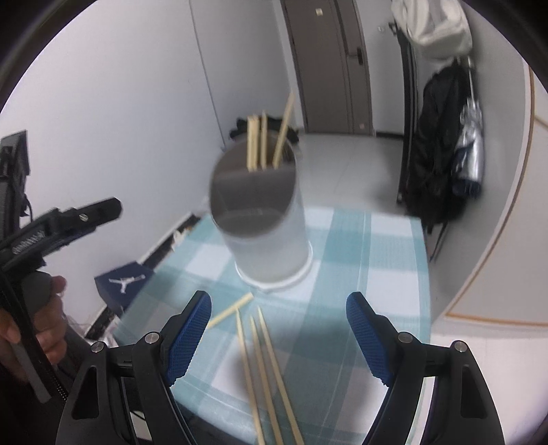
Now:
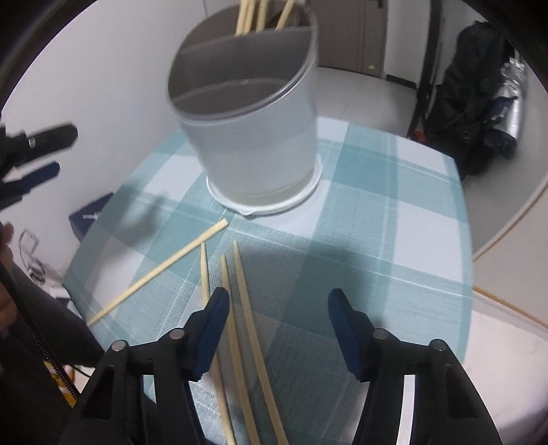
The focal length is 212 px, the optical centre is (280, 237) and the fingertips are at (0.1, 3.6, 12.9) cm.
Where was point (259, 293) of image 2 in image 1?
[277, 338]
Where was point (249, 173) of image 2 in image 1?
[266, 266]
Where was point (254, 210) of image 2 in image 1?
[270, 286]
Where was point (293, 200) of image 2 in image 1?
[295, 278]
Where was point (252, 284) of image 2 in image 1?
[272, 333]
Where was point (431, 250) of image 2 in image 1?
[394, 298]
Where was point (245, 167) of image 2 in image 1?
[263, 263]
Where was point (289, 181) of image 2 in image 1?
[292, 267]
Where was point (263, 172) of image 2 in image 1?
[274, 265]
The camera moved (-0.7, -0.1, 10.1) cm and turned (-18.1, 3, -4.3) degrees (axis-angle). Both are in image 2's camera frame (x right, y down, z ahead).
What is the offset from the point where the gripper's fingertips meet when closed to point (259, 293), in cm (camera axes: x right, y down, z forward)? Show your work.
Match in image 1: (277, 338)
Lens distortion: too large to triangulate
Depth ≈ 15.5 cm
Right of the camera = (x - centre x) * depth / focal length = (259 - 280) * 15.5 / 212 = -1.5 cm
Down from the camera = (y - centre y) * depth / focal length = (293 - 237) * 15.5 / 212 = 4.1 cm
From the fingertips = (right, down, depth) - fingertips = (-1.5, 4.1, 15.5) - (0.1, 3.6, 12.9) = (-1.6, 0.5, 2.6) cm
Would the fingertips close on that exact spot? no
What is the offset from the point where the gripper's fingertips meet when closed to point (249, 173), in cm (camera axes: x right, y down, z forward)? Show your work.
Match in image 1: (266, 266)
Lens distortion: too large to triangulate
Depth ≈ 14.5 cm
Right of the camera = (x - centre x) * depth / focal length = (249 - 280) * 14.5 / 212 = -2.1 cm
Down from the camera = (y - centre y) * depth / focal length = (173 - 237) * 14.5 / 212 = -4.4 cm
From the fingertips = (right, down, depth) - fingertips = (-2.1, -4.4, 14.5) - (0.1, 3.6, 12.9) = (-2.2, -8.0, 1.6) cm
Would the fingertips close on that exact spot? no
